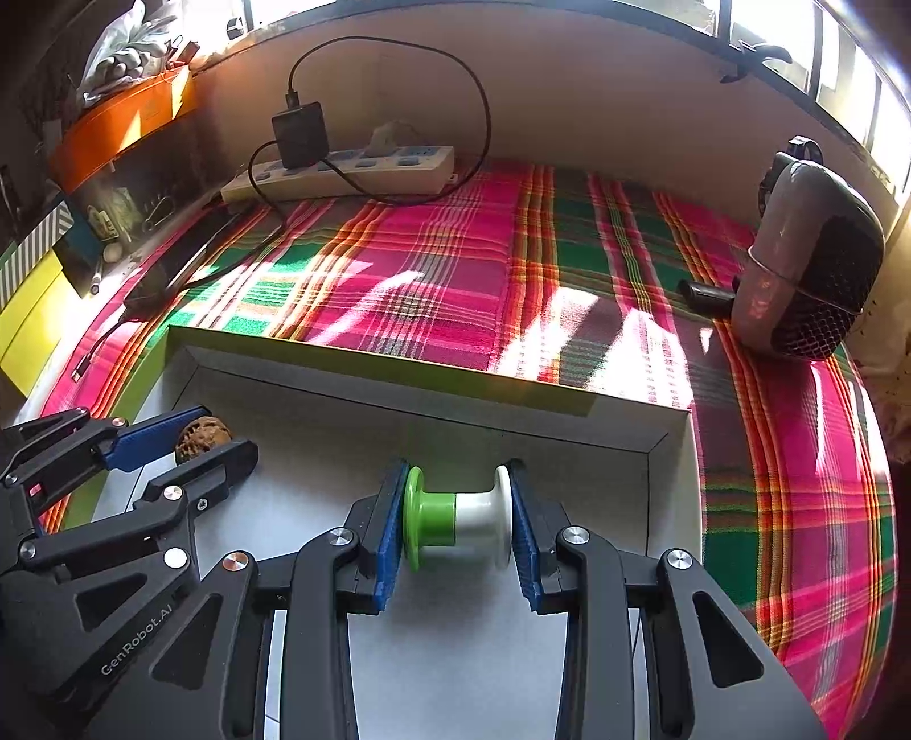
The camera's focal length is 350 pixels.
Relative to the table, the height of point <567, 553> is 0.044 metres.
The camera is 0.127 metres above the table.
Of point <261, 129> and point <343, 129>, point <261, 129> is higher.
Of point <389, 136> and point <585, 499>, point <585, 499> is lower.
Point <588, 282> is 0.000 metres above the table.
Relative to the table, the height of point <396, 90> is 0.083 metres.
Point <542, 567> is 0.045 metres above the table.
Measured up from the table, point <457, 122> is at 0.041 metres.
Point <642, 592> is 0.047 metres above the table.
